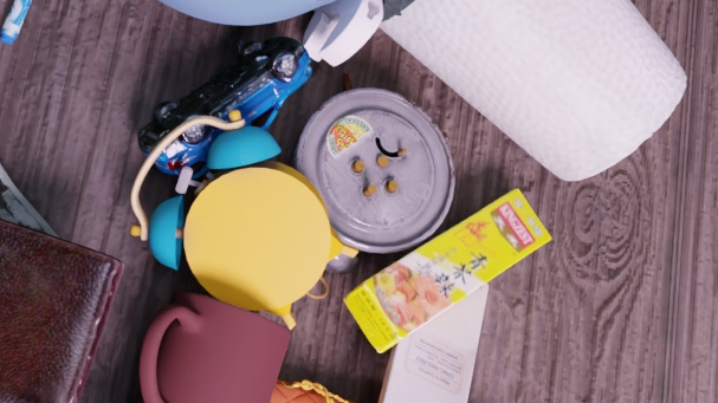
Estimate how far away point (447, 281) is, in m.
0.66
